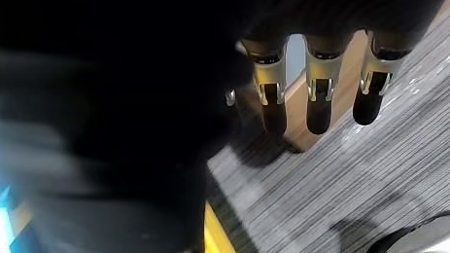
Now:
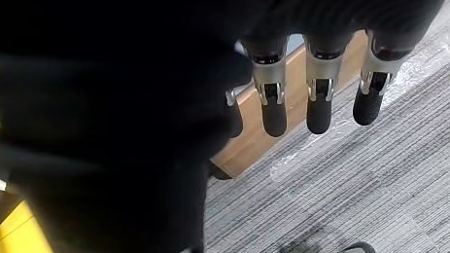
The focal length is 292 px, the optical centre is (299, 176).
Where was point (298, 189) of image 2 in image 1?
[374, 156]
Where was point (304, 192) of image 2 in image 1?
[380, 159]
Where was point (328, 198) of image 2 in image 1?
[408, 163]
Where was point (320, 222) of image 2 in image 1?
[399, 189]
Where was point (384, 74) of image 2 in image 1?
on the gripper
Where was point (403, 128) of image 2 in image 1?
out of view
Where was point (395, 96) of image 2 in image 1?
out of view
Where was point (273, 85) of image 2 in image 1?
on the gripper
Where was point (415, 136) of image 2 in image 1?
out of view
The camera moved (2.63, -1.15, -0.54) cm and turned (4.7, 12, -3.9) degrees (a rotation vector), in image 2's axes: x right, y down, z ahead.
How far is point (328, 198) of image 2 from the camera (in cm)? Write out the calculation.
Match in image 1: (408, 163)
Lens distortion: small
Corrected for the turn = (408, 163) rotated by (-4.7, -12, 3.9) degrees = (342, 192)
Parallax in x = 342 - 328 = 14 px
Pixels from centre = 342 - 299 = 43 px
Depth = (focal length · move right - pixels from centre · move ahead) / parallax = (292 · 2.63 - 43 · (-0.54)) / 14 = (767.96 - (-23.22)) / 14 = 791.18 / 14 = 56.5 cm
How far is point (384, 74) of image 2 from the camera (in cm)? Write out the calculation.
Match in image 1: it moves with the camera, so can't triangulate
Estimated depth ≈ 16.7 cm
